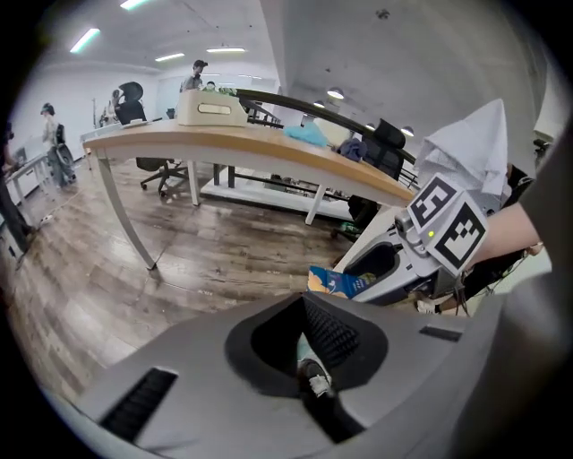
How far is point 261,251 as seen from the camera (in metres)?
0.899

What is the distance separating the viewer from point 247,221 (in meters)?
1.076

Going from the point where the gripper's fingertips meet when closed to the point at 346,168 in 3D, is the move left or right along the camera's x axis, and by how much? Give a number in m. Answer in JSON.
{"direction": "right", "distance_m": 0.102}

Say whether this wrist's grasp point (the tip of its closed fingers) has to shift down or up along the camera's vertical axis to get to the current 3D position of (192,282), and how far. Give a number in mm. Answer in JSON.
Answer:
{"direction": "down", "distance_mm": 264}

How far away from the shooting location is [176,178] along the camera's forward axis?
50.00 inches

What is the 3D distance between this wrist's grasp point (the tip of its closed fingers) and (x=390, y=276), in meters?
0.103

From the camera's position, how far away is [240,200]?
1.196 meters

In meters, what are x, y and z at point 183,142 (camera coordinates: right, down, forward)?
(-0.237, -0.173, 0.206)

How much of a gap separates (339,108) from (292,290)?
6.802m

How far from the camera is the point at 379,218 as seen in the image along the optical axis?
0.450 m

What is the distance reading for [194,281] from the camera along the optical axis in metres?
0.606

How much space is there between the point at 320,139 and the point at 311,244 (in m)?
0.779

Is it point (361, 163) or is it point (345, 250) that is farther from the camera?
point (345, 250)

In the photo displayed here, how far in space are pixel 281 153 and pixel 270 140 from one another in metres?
0.050

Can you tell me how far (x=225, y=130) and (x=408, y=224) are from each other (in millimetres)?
433

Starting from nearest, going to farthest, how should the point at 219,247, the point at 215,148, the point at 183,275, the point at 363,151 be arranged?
the point at 215,148
the point at 363,151
the point at 183,275
the point at 219,247

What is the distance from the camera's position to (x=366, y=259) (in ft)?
0.668

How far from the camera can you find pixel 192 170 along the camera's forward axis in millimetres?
847

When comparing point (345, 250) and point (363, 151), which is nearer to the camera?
point (363, 151)

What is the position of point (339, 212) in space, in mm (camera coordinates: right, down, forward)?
(467, -130, 1417)

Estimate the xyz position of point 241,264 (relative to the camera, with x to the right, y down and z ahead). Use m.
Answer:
(-0.342, 0.242, 0.783)

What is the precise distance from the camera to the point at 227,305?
582mm

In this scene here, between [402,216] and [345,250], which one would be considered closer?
[402,216]

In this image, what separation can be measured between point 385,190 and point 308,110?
3.201ft

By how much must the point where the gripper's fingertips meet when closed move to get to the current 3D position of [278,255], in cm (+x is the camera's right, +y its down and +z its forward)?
(-13.0, 15.5, 80.6)

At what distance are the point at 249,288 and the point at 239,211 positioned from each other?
71.0 cm

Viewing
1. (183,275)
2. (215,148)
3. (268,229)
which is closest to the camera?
(215,148)
